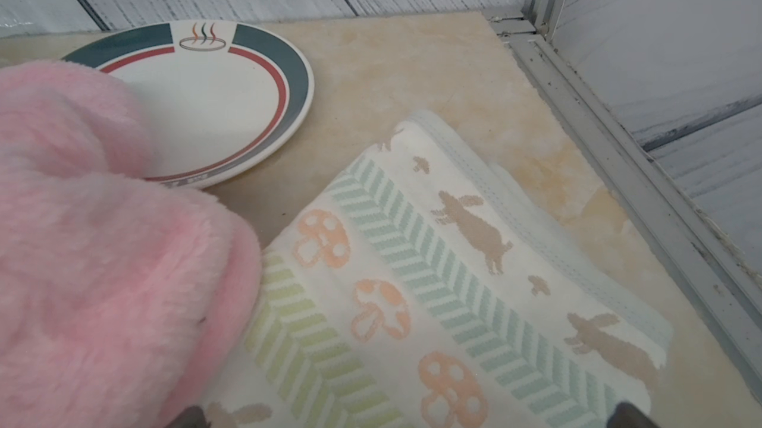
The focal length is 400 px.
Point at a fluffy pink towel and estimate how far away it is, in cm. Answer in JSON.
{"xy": [55, 286], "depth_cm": 10.2}
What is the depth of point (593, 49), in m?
0.393
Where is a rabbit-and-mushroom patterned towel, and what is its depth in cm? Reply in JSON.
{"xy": [435, 363], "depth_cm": 14.7}
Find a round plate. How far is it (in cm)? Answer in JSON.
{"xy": [221, 81], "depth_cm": 27.1}
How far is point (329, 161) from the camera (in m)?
0.241
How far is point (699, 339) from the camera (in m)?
0.192
